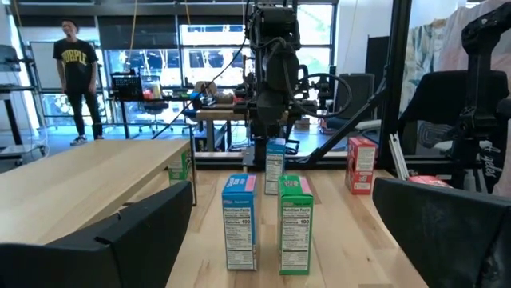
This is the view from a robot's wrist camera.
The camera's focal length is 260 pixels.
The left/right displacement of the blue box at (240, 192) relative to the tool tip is 1.3 inches to the left.
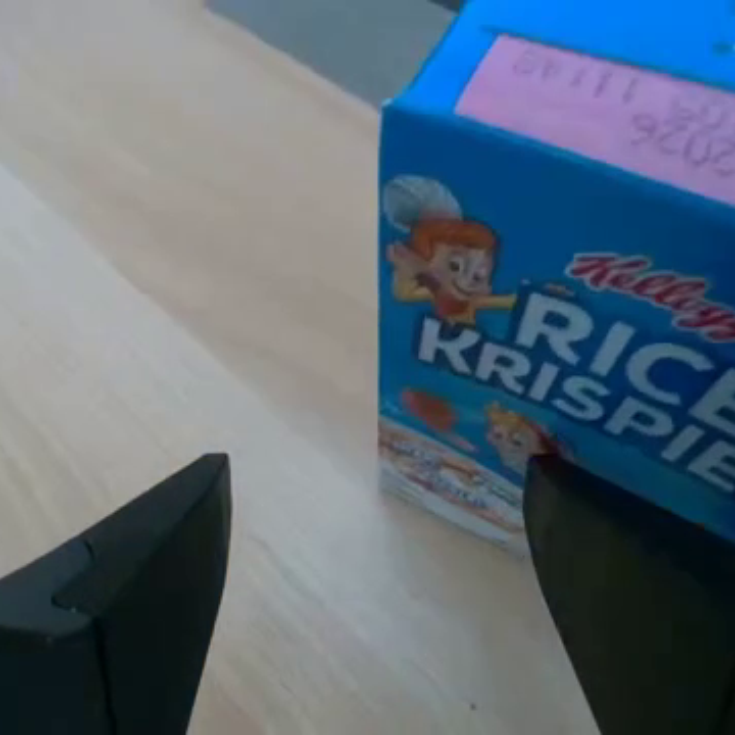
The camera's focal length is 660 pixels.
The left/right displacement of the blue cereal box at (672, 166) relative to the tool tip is 0.8 inches to the right.
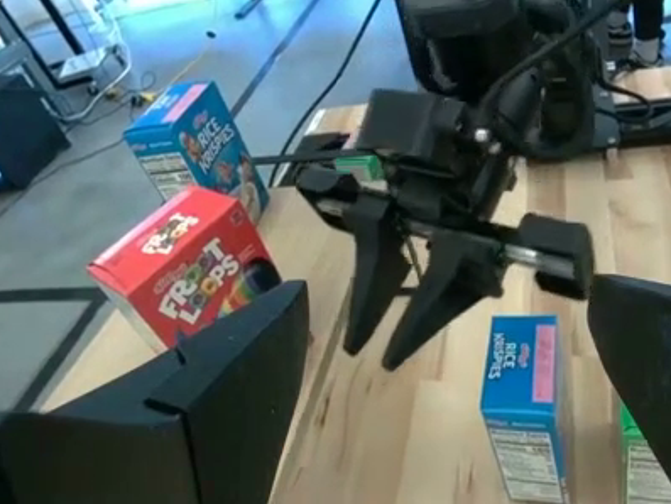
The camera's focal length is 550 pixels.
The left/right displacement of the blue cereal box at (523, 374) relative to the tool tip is 2.7 inches to the right.
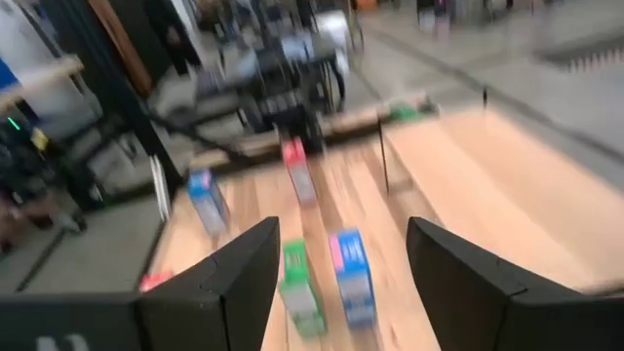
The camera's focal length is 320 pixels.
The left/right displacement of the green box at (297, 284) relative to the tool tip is 1.3 inches to the left.
